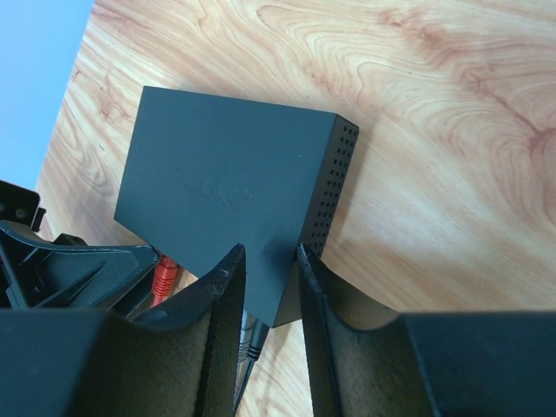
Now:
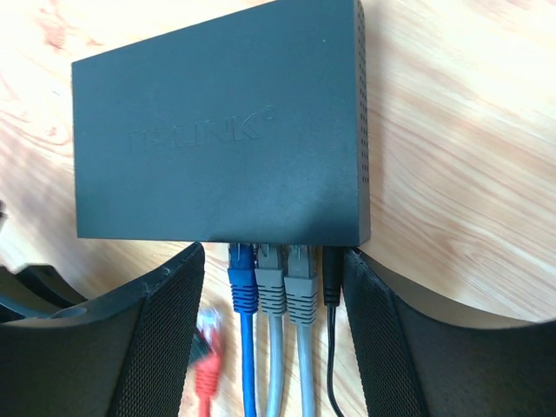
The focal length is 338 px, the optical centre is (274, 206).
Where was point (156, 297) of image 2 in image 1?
on the gripper
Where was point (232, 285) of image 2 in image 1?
hidden
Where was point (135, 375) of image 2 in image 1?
on the gripper
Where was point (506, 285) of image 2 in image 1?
hidden
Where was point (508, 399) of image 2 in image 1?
on the gripper
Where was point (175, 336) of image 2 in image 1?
on the gripper
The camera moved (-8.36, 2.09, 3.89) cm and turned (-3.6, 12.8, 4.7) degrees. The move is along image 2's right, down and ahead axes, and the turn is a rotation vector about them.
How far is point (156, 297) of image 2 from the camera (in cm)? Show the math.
Match in image 1: it moves with the camera, so can't triangulate
Depth by eye ≈ 9.1 cm
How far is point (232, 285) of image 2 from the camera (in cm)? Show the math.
Match in image 1: hidden, so can't triangulate
Depth by eye ≈ 15.7 cm
